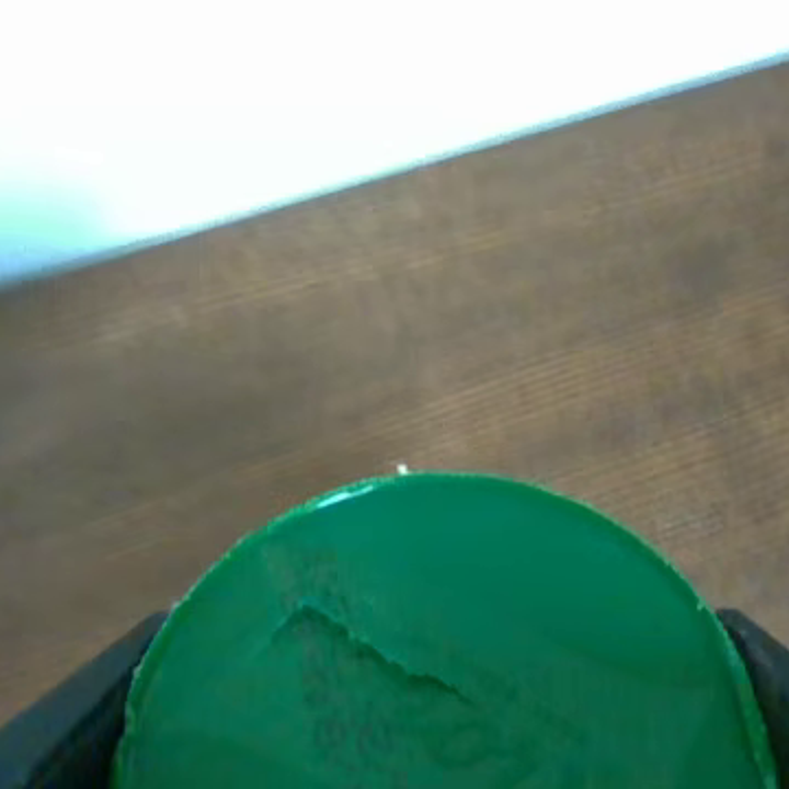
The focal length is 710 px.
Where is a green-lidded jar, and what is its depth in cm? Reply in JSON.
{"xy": [439, 636], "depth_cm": 6.9}
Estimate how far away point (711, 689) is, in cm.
7.1
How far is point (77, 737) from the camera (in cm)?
6.2
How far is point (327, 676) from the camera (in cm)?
6.8
